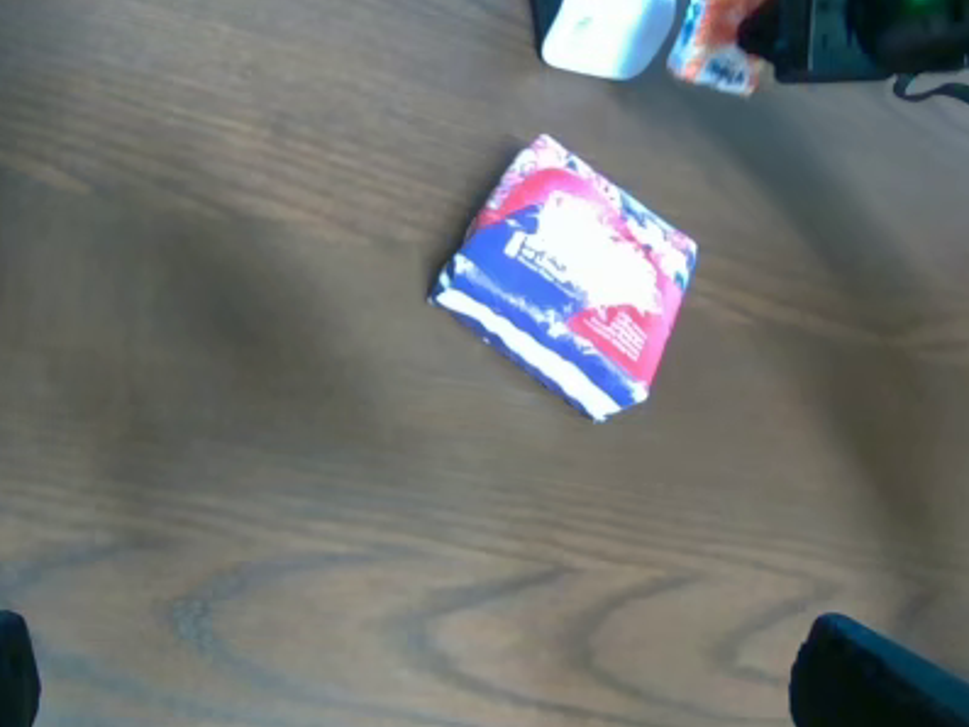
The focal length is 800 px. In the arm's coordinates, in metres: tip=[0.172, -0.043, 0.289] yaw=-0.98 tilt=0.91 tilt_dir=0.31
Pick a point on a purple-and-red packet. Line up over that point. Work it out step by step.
Purple-and-red packet: pixel (567, 269)
Spot straight below the gripper: (175, 696)
Gap right in the image ≈ 0.188 m
Gap up in the image ≈ 0.236 m
Image right, in the arm's axes = (cos(yaw), sin(yaw)) = (cos(-0.98), sin(-0.98)) = (0.557, -0.830)
Image up, in the arm's axes = (-sin(yaw), cos(yaw)) = (0.830, 0.557)
Move = gap right × image right + gap up × image up = 0.188 × (0.557, -0.830) + 0.236 × (0.830, 0.557) = (0.301, -0.025) m
Target = tip + move = (0.172, -0.043) + (0.301, -0.025) = (0.473, -0.068) m
Length of the move = √(0.301² + (-0.025)²) = 0.302 m
Lined up to begin with (within 0.02 m)? 0.302 ≥ 0.02, so no
